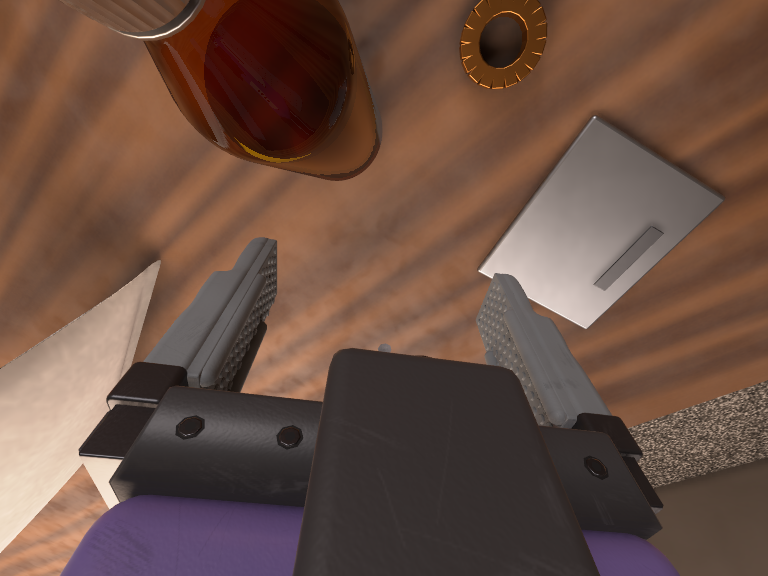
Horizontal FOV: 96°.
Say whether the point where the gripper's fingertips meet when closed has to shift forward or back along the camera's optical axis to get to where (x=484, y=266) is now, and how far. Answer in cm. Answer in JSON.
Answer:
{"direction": "forward", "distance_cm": 14.3}

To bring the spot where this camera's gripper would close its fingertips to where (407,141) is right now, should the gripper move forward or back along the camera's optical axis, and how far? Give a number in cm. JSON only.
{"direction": "forward", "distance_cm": 10.8}

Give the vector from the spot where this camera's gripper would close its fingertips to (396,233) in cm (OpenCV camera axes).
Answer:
(1.1, -4.5, 14.5)

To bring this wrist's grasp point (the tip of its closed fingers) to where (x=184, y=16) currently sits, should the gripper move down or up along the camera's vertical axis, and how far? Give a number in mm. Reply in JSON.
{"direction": "up", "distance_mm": 53}

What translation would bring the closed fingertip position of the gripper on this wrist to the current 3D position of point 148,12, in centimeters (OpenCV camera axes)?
(-4.4, -4.9, -9.3)

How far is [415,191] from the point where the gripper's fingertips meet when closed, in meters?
0.149

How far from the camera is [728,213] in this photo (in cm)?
26.3

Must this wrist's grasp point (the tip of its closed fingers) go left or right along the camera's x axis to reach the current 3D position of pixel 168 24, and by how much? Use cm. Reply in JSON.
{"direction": "left", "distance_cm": 4.4}

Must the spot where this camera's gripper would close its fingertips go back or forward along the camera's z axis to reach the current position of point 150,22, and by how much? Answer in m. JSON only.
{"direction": "back", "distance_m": 0.090}

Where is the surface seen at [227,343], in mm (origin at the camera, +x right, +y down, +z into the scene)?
(-43, 15, 95)

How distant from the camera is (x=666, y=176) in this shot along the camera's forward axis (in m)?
0.250

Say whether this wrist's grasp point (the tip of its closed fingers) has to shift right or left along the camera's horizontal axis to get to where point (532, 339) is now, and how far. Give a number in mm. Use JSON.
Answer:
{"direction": "right", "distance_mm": 51}

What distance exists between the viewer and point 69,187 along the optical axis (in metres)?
0.321

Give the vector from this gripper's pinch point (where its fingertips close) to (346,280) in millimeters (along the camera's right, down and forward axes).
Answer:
(-36, -5, 175)

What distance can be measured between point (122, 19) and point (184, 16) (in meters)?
0.011

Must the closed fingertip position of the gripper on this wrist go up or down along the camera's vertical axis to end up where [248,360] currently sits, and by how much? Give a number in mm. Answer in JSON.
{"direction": "down", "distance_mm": 27}

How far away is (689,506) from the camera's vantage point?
1448 millimetres

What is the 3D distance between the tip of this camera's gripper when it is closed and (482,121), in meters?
0.168
